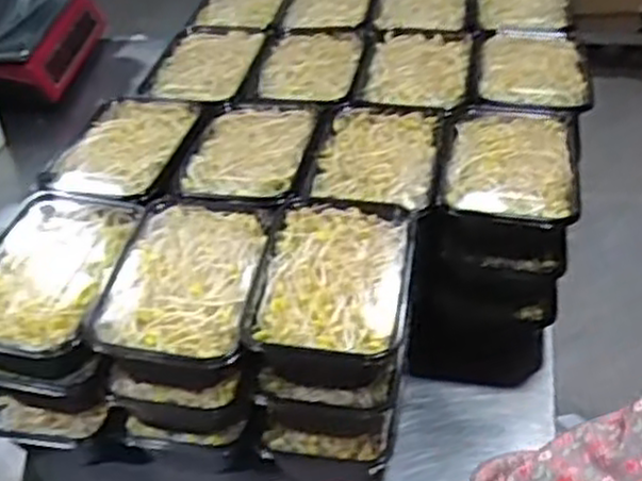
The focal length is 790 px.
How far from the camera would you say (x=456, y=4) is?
106.5cm

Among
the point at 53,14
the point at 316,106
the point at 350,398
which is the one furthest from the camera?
the point at 53,14

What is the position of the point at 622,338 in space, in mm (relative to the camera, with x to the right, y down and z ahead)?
(800, 262, 2119)

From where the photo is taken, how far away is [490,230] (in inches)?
27.88

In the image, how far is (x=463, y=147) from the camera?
0.778 metres

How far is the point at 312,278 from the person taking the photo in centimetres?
63.4

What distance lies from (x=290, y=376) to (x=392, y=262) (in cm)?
12.5

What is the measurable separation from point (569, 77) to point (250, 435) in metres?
0.526

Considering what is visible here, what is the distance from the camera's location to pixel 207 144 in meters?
0.816

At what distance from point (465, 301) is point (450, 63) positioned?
0.987ft

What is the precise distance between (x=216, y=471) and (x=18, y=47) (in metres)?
0.822

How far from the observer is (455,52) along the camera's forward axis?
94.2cm

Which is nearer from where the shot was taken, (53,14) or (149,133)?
(149,133)

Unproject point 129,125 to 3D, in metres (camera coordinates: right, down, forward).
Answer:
(-0.204, -0.123, 0.833)

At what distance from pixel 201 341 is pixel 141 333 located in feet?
0.153

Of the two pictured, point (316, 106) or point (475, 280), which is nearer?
point (475, 280)

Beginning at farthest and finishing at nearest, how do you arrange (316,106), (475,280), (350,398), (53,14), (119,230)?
(53,14) → (316,106) → (475,280) → (119,230) → (350,398)

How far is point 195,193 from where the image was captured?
0.743 metres

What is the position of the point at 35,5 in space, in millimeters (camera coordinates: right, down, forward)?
(-466, -383, 1276)

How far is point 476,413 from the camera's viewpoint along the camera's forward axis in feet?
2.488

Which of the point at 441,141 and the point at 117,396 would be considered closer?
the point at 117,396

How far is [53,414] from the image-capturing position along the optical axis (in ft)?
2.295

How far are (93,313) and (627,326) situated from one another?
1.834m
